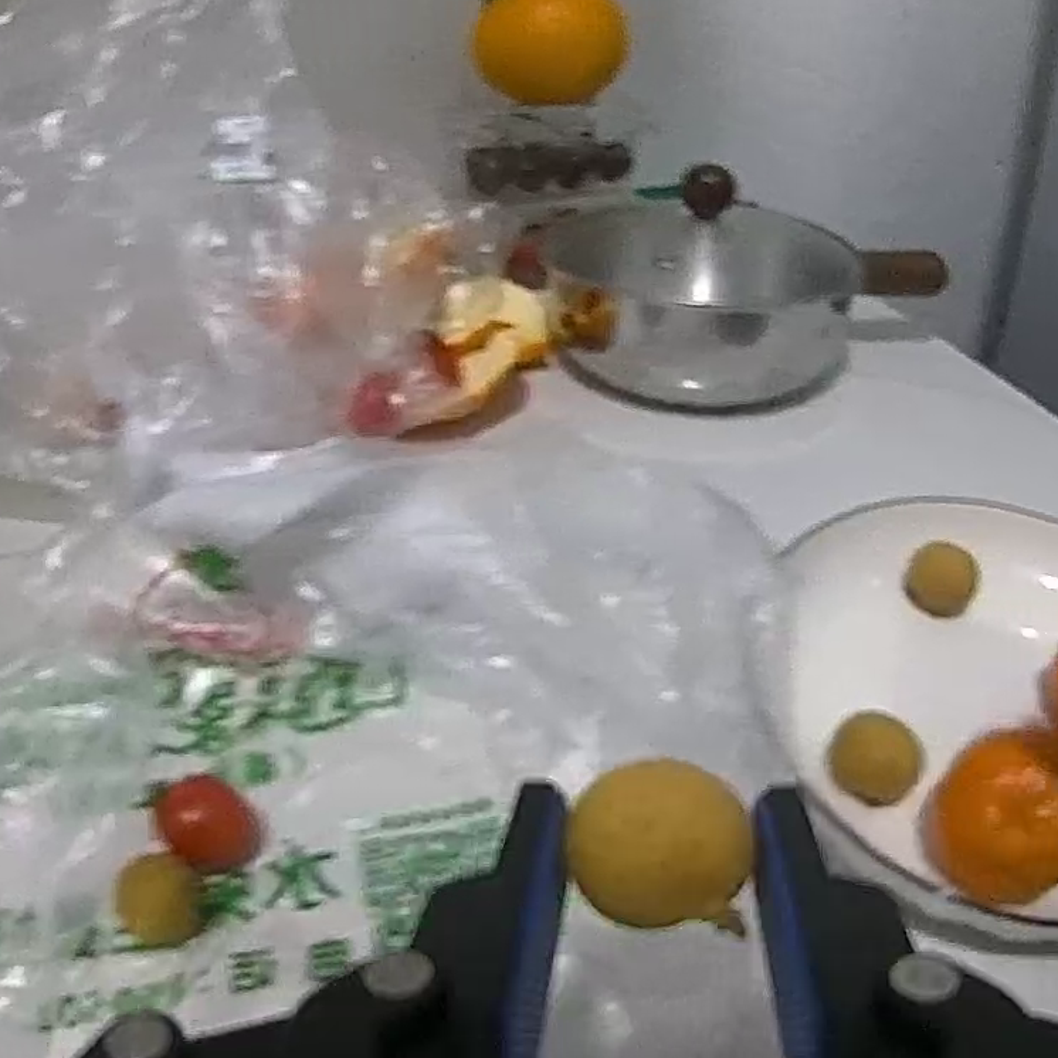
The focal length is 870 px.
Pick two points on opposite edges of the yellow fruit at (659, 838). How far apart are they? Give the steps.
Real span: about 2.4 cm
Opposite edges: (658, 929), (660, 759)
Apparent span = sqrt((660 - 658)^2 + (929 - 759)^2) = 170 px
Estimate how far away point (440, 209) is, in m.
0.44
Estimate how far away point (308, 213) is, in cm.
32.2
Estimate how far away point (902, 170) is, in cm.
74.5
